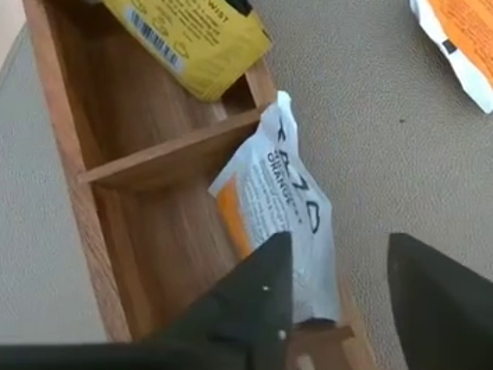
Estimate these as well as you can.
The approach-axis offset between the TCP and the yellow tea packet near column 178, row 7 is 0.062m.
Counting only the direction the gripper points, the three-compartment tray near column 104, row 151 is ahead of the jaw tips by 0.074m.
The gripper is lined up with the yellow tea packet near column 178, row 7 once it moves 0.051m left and 0.055m up.
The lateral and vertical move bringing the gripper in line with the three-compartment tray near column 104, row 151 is 0.089m left and 0.002m up.
